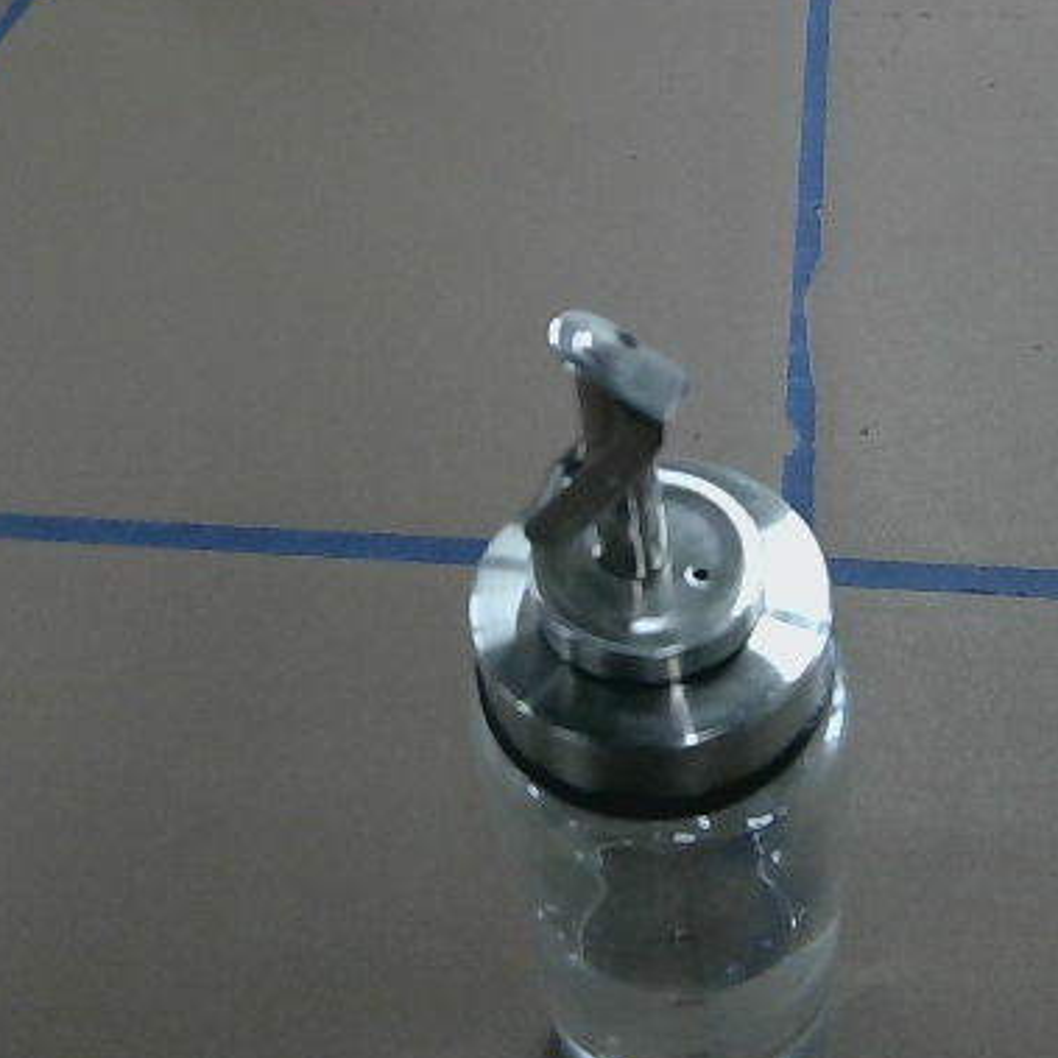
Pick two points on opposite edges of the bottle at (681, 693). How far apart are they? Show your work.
True size: about 5.3 cm
Endpoints: (478, 693), (844, 693)
Size in pixels = 844 - 478 = 366 px
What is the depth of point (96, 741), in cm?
35.7
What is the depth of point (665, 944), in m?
0.20
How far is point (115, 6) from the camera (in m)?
0.65
